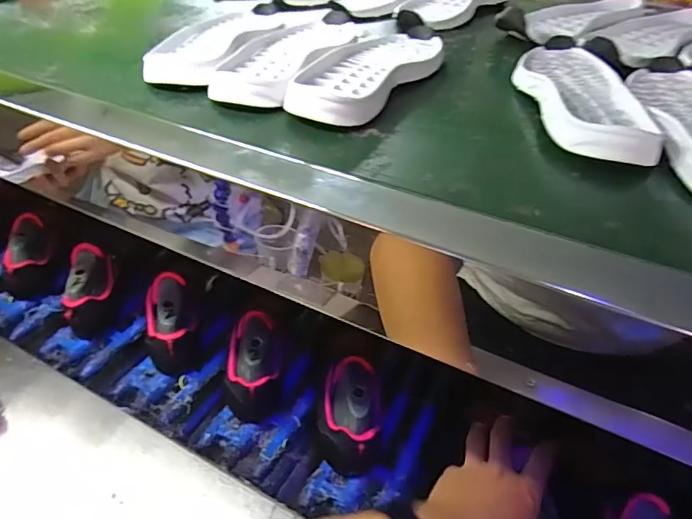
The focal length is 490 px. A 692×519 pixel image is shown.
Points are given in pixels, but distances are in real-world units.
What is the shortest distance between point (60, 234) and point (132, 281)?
176mm

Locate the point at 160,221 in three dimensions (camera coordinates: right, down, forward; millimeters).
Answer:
(-411, -83, 1079)

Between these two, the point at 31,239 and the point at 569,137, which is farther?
the point at 31,239

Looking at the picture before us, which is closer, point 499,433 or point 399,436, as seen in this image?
point 499,433

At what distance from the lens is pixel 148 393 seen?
63.0cm

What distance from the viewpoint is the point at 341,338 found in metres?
0.627

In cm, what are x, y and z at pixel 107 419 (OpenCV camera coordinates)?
(-27.1, 18.2, 55.6)

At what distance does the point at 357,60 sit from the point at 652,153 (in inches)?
11.02

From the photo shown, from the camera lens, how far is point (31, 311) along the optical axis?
0.750m

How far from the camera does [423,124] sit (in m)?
0.397

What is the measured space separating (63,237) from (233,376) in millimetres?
484

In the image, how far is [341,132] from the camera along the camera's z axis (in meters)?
0.383

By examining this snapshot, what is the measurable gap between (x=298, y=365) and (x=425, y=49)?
42.3 cm

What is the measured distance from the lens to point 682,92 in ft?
1.464

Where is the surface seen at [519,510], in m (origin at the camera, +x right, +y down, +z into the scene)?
(0.138, 0.199, 0.388)

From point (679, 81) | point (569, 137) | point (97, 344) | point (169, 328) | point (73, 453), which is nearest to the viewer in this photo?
point (569, 137)

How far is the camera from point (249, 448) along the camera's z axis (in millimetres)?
579

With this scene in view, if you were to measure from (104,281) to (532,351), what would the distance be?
710mm

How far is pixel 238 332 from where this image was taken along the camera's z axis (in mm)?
606

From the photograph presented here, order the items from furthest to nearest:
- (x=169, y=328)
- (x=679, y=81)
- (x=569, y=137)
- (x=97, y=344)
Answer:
(x=97, y=344) > (x=169, y=328) > (x=679, y=81) > (x=569, y=137)

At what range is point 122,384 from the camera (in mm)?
640

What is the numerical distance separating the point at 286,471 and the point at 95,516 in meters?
0.332

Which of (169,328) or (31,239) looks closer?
(169,328)
